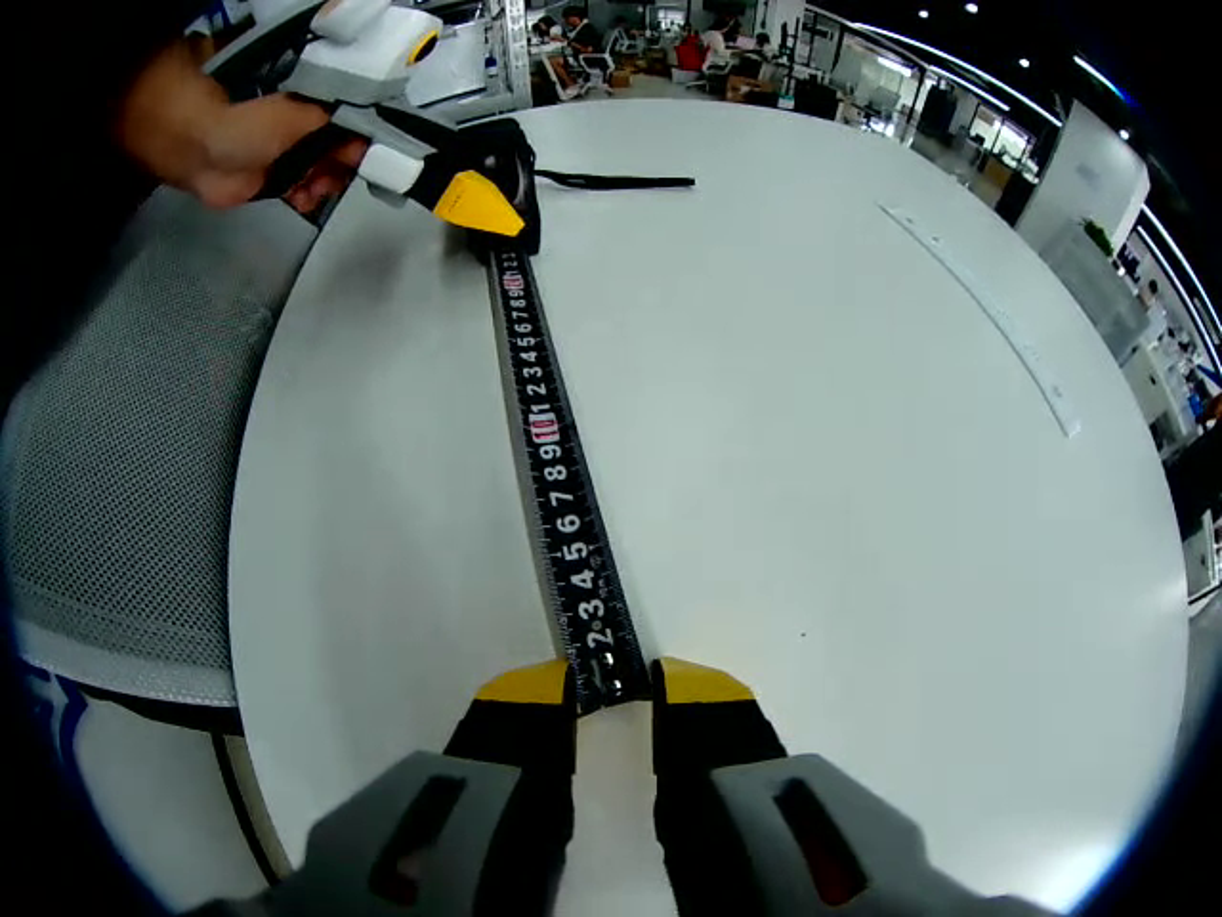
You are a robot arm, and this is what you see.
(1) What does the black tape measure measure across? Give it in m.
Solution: 0.023 m
